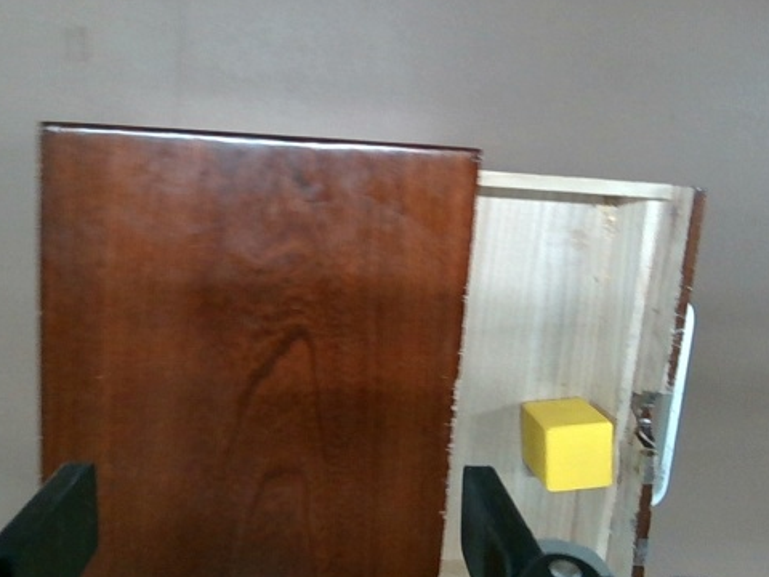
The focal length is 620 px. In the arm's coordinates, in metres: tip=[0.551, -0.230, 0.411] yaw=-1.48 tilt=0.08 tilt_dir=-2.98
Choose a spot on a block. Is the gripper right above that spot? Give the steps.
Block: at (566, 435)
Going straight down, the gripper lands at: (301, 290)
Offset right in the image ≈ 0.184 m
Offset up in the image ≈ -0.120 m
Image right, in the arm's axes = (cos(yaw), sin(yaw)) = (cos(-1.48), sin(-1.48)) = (0.091, -0.996)
Image up, in the arm's axes = (-sin(yaw), cos(yaw)) = (0.996, 0.091)
Move = offset right × image right + offset up × image up = 0.184 × (0.091, -0.996) + (-0.120) × (0.996, 0.091) = (-0.103, -0.194) m
Goal = tip + move = (0.551, -0.230) + (-0.103, -0.194) = (0.448, -0.424) m
Distance to move = √((-0.103)² + (-0.194)²) = 0.220 m
Lined up (within 0.02 m)? 0.220 ≥ 0.02, so no
